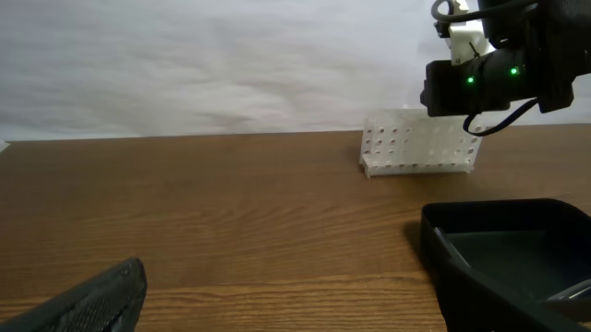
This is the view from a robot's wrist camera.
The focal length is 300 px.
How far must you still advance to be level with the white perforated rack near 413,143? Approx. 36.6 cm.
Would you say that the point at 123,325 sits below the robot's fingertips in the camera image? Yes.
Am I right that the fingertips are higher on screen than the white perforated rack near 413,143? No.
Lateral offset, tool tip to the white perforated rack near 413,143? It's 18.2 cm right.
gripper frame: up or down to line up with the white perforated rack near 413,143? Go down.
